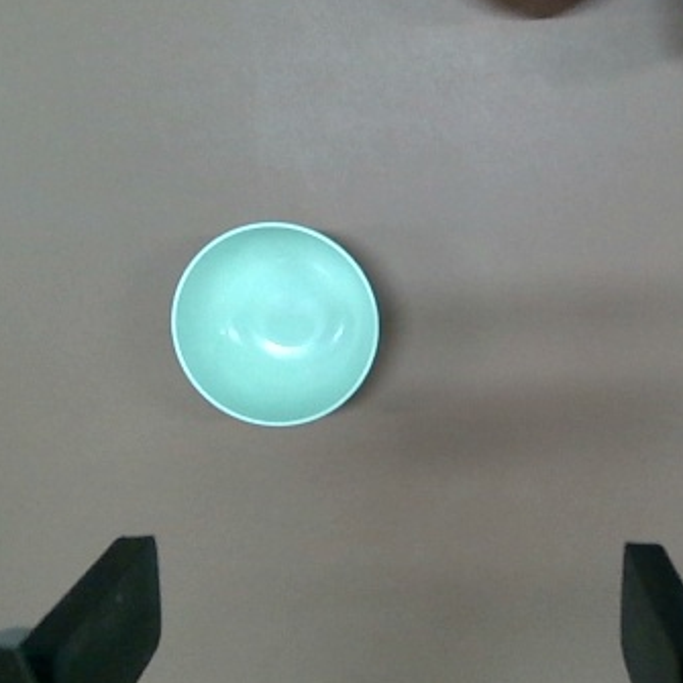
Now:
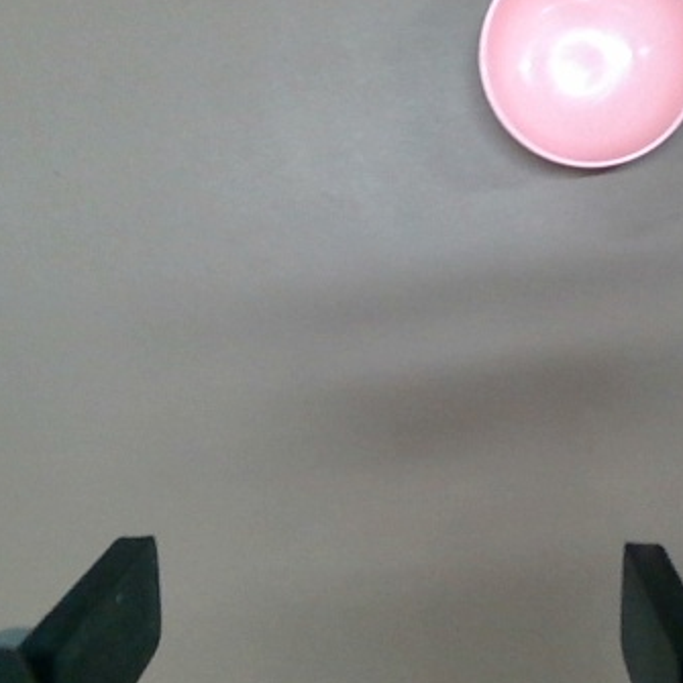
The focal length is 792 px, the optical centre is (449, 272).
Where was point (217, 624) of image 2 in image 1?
[130, 434]
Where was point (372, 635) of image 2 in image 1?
[280, 459]
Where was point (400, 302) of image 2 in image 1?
[335, 128]
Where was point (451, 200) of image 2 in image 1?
[394, 30]
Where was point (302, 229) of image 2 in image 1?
[245, 46]
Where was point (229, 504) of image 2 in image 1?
[151, 316]
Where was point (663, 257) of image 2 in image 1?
[600, 107]
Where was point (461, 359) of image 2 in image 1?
[391, 191]
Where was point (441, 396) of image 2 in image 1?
[368, 226]
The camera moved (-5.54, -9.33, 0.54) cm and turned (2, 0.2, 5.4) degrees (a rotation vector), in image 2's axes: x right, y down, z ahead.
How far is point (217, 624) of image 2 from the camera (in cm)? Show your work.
Same point in image 1: (130, 434)
Lens distortion: small
Without the rotation = (130, 434) rotated by (-2, -0.2, -5.4) degrees = (142, 493)
Parallax in y = 493 − 624 = -131 px
Pixels from centre = 493 − 272 = 221 px
Depth = (focal length × move down − pixels from centre × move ahead) / parallax = (792 × (-9.33) − 221 × 0.54) / (-131) = (-7389.36 − 119.34) / (-131) = -7508.7 / (-131) = 57.3 cm
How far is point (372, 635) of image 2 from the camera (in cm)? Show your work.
Same point in image 1: (280, 459)
Lens distortion: small
Without the rotation = (280, 459) rotated by (-2, -0.2, -5.4) degrees = (295, 504)
Parallax in y = 504 − 635 = -131 px
Pixels from centre = 504 − 272 = 232 px
Depth = (focal length × move down − pixels from centre × move ahead) / parallax = (792 × (-9.33) − 232 × 0.54) / (-131) = (-7389.36 − 125.28) / (-131) = -7514.64 / (-131) = 57.4 cm
